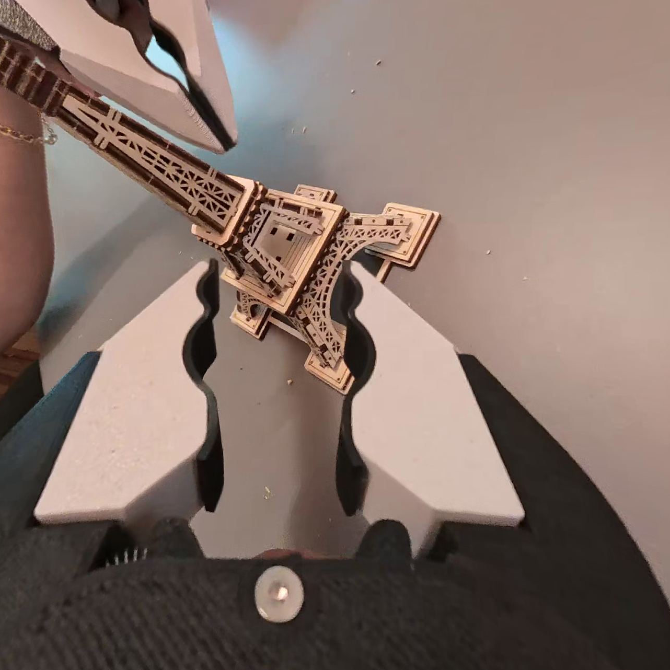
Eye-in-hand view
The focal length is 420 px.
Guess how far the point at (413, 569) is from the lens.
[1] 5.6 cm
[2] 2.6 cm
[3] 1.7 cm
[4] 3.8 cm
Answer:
[1] 5.6 cm
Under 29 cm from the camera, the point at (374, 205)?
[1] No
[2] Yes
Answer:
[2] Yes
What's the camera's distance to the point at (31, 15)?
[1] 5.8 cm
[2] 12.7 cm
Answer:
[2] 12.7 cm
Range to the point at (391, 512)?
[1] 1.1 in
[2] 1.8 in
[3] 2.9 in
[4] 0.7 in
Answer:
[3] 2.9 in
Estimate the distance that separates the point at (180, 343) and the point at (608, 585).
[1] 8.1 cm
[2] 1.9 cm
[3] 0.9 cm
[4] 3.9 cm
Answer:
[1] 8.1 cm
